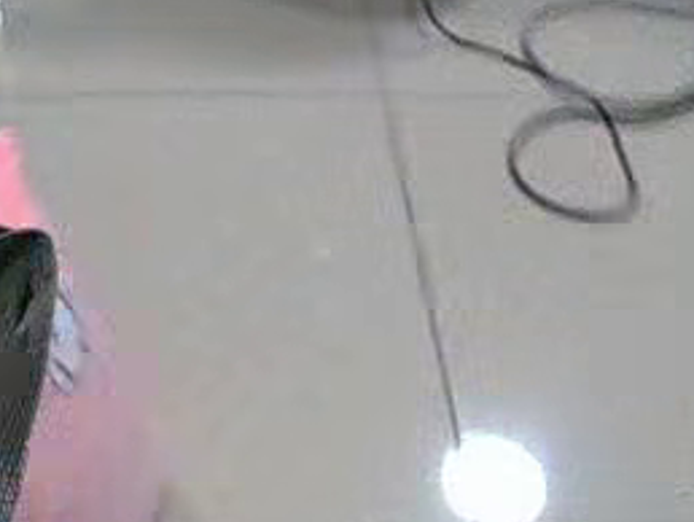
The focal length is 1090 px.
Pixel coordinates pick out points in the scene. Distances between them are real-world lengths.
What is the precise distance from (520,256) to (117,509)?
20.10 inches

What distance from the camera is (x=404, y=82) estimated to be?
124.8 cm

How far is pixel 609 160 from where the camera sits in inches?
47.21

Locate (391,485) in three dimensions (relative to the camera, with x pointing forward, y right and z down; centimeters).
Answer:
(93.2, 3.6, 18.5)

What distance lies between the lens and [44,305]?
10.6cm

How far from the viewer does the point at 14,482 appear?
9.2 cm

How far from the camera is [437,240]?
43.36 inches

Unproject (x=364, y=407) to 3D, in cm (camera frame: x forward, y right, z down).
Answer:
(97.5, 1.4, 12.7)

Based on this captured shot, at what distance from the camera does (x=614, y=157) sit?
3.948 feet

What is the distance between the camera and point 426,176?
1.16m

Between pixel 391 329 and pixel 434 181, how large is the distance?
198 millimetres

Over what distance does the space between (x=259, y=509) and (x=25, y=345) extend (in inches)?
32.92

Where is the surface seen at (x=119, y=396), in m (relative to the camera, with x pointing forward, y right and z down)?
(0.747, -0.154, 0.091)

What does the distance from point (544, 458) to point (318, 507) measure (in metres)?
0.20

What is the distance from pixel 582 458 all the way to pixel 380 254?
0.27m

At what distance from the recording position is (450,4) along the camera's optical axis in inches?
53.07

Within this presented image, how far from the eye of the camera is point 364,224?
110.8cm
